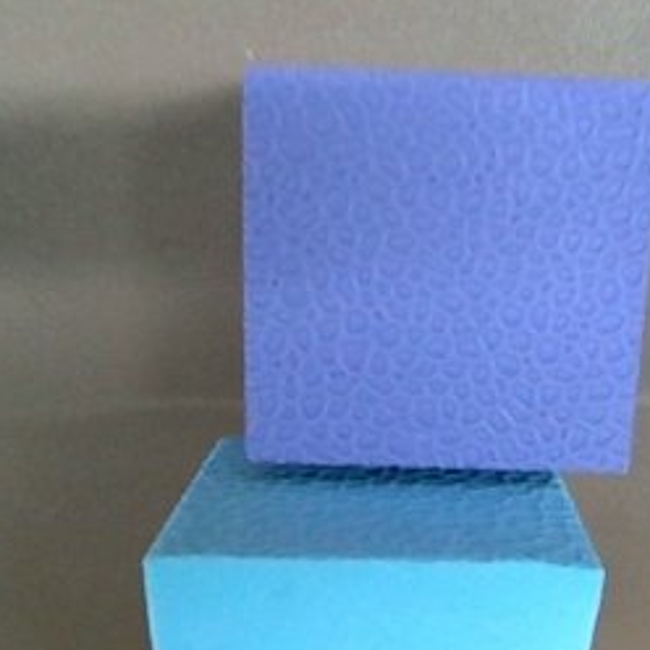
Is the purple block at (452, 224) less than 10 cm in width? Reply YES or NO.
YES
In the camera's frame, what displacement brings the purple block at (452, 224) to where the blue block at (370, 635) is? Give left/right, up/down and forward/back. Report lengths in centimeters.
left 1.1 cm, then down 5.5 cm, then back 0.6 cm
